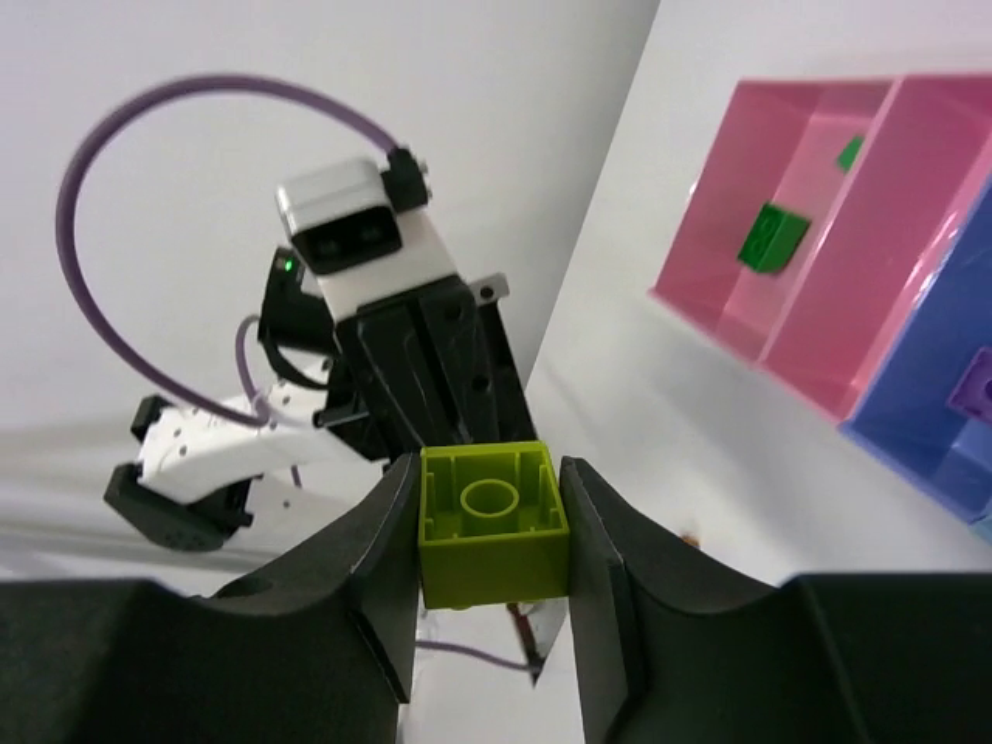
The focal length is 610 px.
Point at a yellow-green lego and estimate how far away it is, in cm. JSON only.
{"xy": [493, 526], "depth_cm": 12.5}
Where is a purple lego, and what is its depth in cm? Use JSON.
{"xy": [963, 399], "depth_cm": 29.0}
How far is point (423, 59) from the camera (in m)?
0.79
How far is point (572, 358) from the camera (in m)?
0.78
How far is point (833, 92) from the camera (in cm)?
38.0
